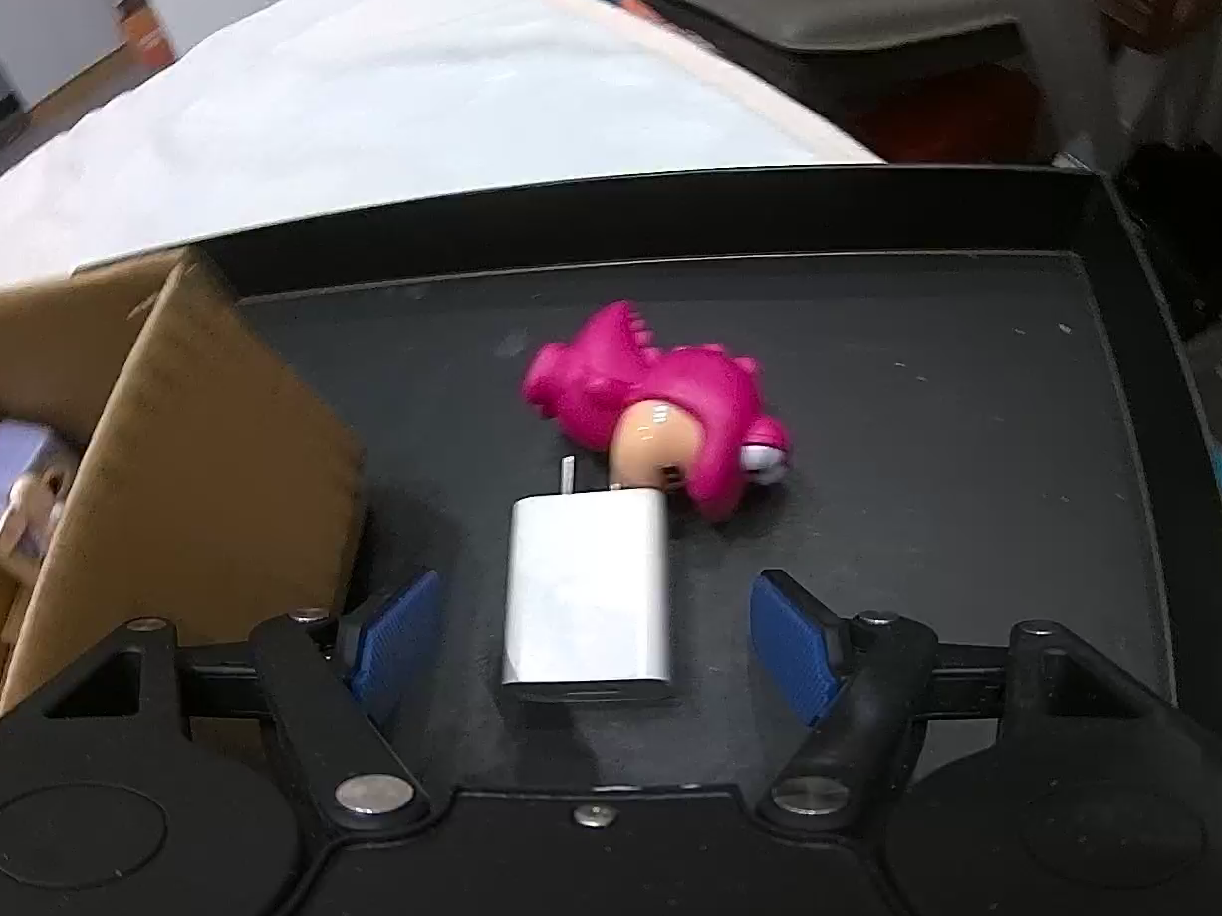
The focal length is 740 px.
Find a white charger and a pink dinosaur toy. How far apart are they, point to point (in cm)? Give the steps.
White charger: at (587, 556), depth ≈ 17.0 cm
Pink dinosaur toy: at (681, 416), depth ≈ 17.2 cm
Gap in the image plane ≈ 3.9 cm
Depth gap = 17.2 - 17.0 = 0.2 cm
Total distance = √(gap in the image plane² + depth gap²) = √(3.9² + 0.2²) = 3.9 cm
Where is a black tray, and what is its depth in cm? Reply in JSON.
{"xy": [963, 344], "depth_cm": 20.1}
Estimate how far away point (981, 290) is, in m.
0.21
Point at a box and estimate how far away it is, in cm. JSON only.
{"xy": [211, 511], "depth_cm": 13.5}
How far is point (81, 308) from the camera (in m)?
0.15
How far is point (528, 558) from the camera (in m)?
0.17
